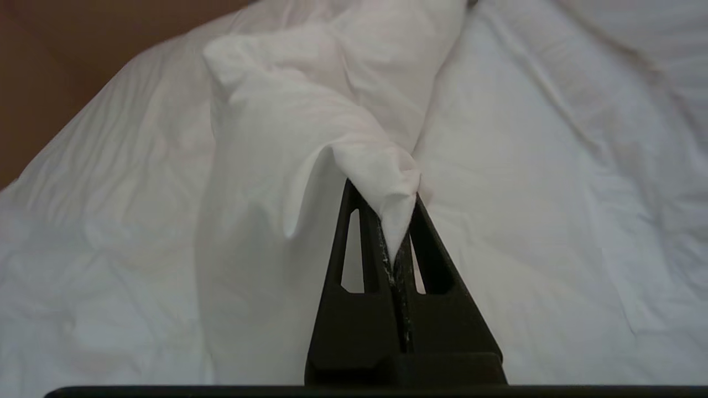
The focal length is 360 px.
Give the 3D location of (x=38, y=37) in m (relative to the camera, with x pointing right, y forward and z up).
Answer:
(-1.894, 2.104, 0.975)

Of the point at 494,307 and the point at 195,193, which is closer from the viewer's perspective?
the point at 494,307

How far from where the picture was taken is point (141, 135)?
1.000 meters

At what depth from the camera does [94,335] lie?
0.527 meters

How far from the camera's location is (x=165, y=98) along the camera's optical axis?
112.9cm

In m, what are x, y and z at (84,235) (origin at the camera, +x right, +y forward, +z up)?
(-0.570, 0.739, -0.074)

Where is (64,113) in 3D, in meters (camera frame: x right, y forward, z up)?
(-1.815, 2.192, 0.546)

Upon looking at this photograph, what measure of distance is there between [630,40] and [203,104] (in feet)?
3.171

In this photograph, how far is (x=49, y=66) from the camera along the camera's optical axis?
2.165 meters

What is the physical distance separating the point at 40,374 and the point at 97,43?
2346mm

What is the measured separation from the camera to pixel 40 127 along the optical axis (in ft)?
6.737

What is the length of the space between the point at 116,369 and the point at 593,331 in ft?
1.858

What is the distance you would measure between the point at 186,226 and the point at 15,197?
76.7 centimetres

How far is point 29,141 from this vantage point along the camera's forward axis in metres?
1.987

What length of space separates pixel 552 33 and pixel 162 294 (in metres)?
0.766

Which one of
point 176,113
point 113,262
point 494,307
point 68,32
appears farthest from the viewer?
point 68,32

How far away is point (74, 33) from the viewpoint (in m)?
2.098

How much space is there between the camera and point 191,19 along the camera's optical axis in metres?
2.063

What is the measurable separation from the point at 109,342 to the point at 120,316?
0.145 ft

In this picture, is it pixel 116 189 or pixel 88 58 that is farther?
pixel 88 58

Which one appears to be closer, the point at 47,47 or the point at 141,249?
the point at 141,249

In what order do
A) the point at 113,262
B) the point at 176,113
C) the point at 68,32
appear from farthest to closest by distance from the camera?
the point at 68,32 → the point at 176,113 → the point at 113,262

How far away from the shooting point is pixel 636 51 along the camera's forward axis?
46.3 centimetres
